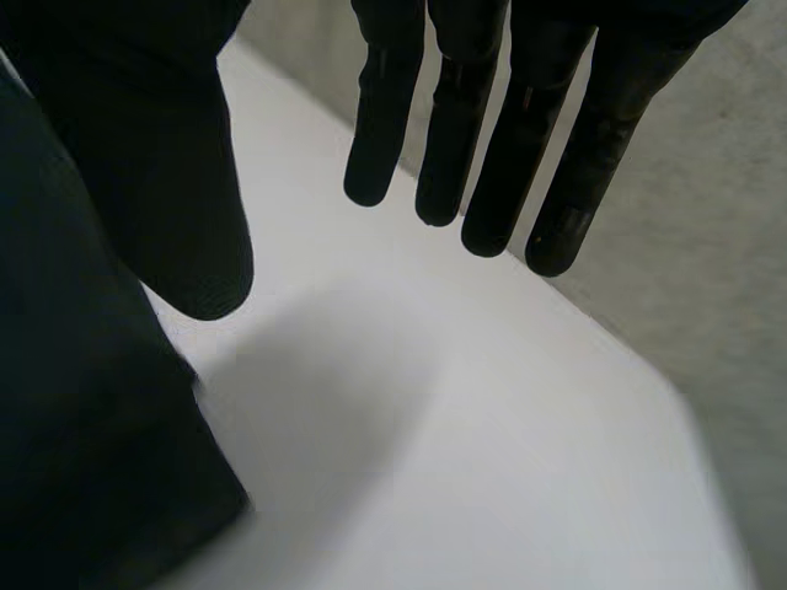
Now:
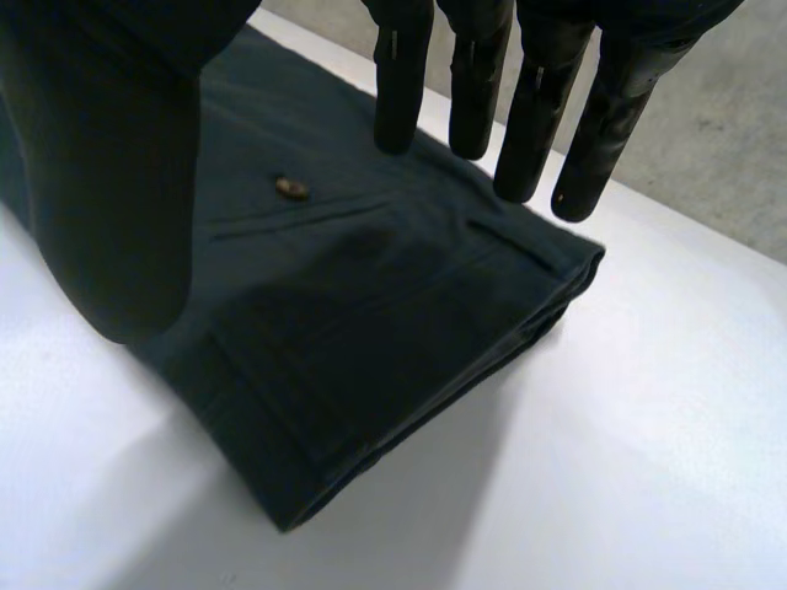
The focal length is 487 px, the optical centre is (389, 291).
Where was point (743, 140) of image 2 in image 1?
[621, 222]
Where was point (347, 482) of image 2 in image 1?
out of view
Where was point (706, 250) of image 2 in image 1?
[562, 340]
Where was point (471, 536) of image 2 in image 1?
out of view
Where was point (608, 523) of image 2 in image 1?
out of view
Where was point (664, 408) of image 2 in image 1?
out of view
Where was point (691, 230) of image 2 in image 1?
[555, 310]
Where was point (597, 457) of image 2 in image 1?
out of view
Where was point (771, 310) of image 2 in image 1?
[609, 431]
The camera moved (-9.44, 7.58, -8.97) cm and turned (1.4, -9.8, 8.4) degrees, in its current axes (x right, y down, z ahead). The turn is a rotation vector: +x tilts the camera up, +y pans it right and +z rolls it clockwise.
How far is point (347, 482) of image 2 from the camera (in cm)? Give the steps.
In image 1: out of view, so can't triangulate
Estimated depth ~ 15.2 cm
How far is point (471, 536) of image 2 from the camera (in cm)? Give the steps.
In image 1: out of view, so can't triangulate
Estimated depth ~ 15.5 cm
